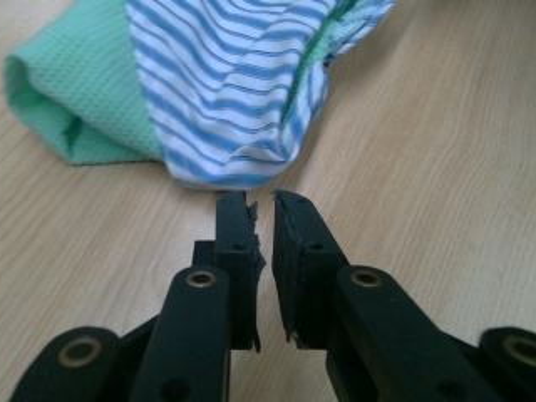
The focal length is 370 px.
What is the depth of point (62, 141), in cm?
15.0
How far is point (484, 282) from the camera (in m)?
0.131
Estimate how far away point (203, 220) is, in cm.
14.4
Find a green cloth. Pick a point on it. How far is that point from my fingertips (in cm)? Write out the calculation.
Where the fingertips would meet: pixel (254, 225), depth ≈ 11.4 cm
Green cloth: pixel (71, 79), depth ≈ 13.4 cm
Ahead = object depth − fingertip depth = 13.4 − 11.4 = 2.0 cm
Right of the fingertips ≈ -6.6 cm
Down from the fingertips ≈ -5.2 cm
Straight-line distance = √(ahead² + right² + down²) = √(2.0² + (-6.6)² + (-5.2)²) = 8.6 cm
